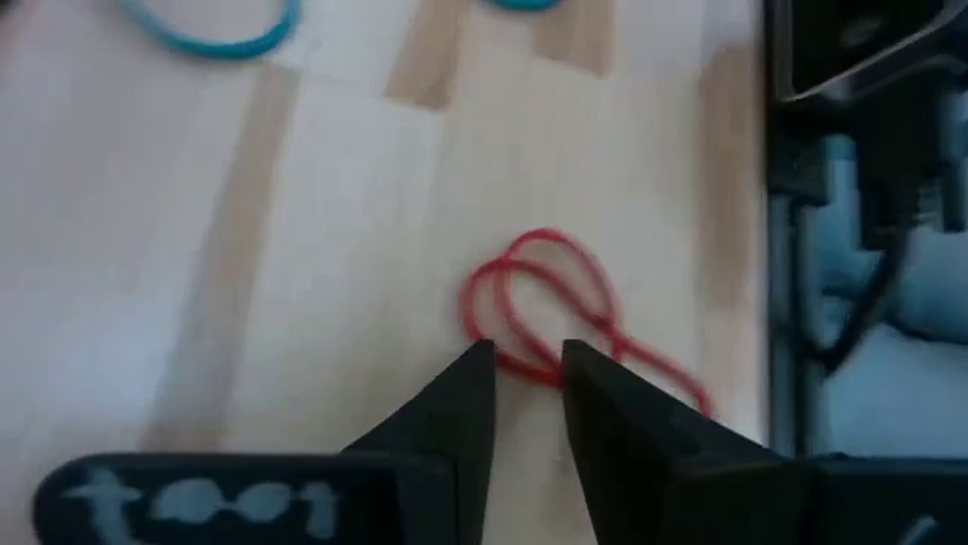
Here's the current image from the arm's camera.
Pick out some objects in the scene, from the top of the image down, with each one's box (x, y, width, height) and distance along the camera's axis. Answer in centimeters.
teal rubber band: [119, 0, 182, 61], 11.3 cm
red string: [460, 229, 252, 187], 11.6 cm

